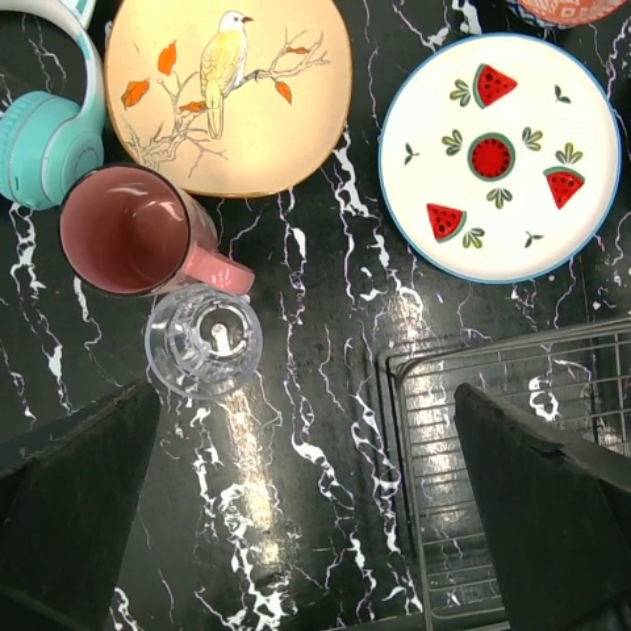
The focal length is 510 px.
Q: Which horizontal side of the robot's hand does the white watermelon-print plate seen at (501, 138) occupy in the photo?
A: right
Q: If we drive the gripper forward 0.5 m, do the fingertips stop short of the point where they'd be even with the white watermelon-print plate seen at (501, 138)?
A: No.
